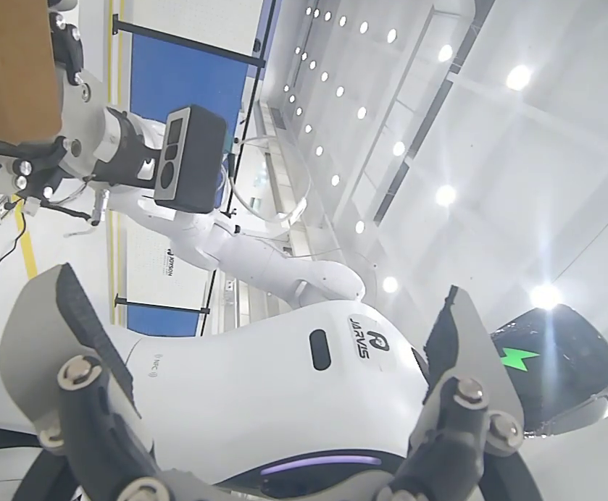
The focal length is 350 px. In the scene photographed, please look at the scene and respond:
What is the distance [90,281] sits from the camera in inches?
113.65

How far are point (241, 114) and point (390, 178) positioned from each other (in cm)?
375.3

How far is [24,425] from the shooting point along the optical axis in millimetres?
372

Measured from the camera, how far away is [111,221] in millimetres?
3328

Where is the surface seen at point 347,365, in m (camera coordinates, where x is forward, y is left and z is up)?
(0.423, -0.054, -0.142)

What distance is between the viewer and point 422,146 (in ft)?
19.184

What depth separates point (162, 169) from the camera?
232mm

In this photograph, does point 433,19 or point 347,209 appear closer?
point 433,19

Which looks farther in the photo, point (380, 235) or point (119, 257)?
point (380, 235)

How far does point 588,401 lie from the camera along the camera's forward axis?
446 millimetres

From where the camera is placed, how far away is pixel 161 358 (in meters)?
0.457

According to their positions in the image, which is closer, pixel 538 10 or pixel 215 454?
pixel 215 454

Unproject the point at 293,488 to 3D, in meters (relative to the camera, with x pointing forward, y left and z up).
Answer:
(0.401, 0.011, -0.292)

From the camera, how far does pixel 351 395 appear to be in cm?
39.9

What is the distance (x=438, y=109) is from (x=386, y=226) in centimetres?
199.6

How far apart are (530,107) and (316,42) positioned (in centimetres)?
553.3

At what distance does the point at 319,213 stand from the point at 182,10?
5485 mm
